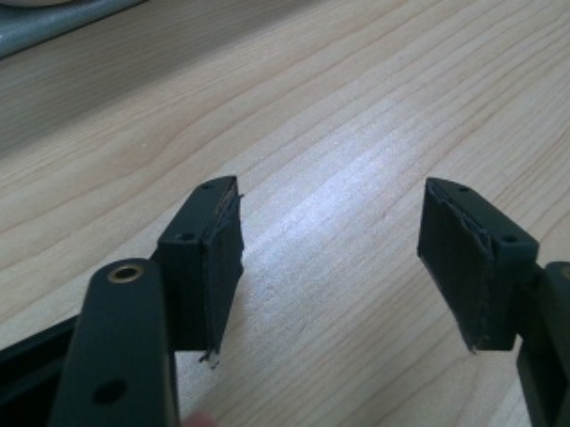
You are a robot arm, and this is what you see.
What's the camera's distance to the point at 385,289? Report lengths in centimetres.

Its depth is about 12.9 centimetres.

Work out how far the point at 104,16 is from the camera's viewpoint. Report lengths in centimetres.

Estimated at 17.4 centimetres.

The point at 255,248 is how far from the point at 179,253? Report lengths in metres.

They're about 0.057 metres apart.

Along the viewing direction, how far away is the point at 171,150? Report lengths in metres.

Roughly 0.147 metres.

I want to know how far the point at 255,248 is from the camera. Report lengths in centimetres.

About 13.2 centimetres from the camera.

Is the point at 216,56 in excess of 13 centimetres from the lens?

Yes

